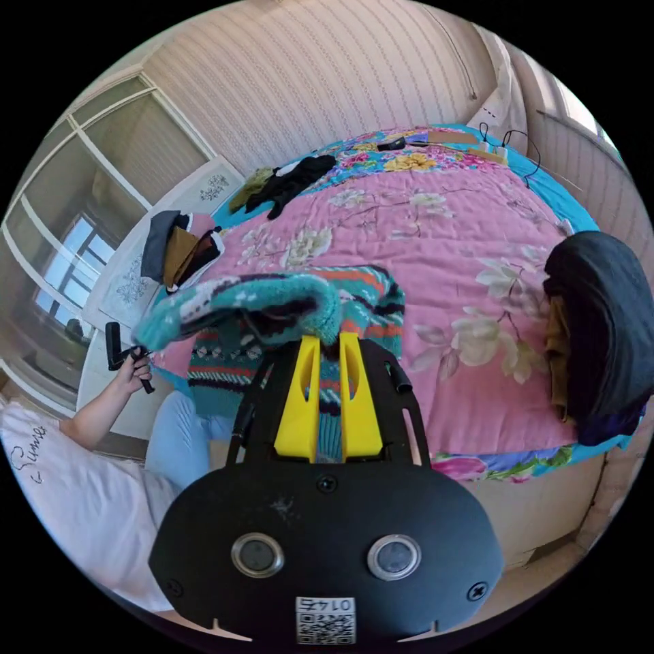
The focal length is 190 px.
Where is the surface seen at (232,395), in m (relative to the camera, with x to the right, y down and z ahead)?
(-0.212, 0.137, 0.379)

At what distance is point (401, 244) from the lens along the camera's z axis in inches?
14.51

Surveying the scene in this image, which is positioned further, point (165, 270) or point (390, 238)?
point (165, 270)

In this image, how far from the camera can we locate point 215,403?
41.2 cm

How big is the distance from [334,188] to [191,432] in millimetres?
1028

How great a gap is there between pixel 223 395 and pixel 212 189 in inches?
75.38

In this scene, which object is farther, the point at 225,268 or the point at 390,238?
the point at 225,268

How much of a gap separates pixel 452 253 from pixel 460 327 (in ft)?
0.53

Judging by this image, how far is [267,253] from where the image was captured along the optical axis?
0.60 meters

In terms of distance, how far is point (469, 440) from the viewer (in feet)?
0.63

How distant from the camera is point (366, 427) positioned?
0.214ft

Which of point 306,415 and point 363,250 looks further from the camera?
point 363,250

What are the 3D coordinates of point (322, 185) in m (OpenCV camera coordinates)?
(-0.026, -0.671, 0.712)

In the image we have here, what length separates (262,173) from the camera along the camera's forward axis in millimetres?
1059

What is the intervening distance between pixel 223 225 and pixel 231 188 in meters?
0.81

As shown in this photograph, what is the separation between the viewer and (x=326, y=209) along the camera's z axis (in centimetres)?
56.1

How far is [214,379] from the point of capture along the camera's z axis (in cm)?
41.8

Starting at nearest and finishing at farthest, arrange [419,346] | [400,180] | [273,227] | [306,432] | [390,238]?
[306,432], [419,346], [390,238], [400,180], [273,227]

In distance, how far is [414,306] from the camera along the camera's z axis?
11.75 inches

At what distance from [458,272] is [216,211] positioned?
192.0 centimetres

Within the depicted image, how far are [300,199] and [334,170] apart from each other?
0.941 feet

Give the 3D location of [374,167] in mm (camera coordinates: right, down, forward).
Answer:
(198, -716, 620)

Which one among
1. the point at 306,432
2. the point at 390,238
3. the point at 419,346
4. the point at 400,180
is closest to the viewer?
the point at 306,432
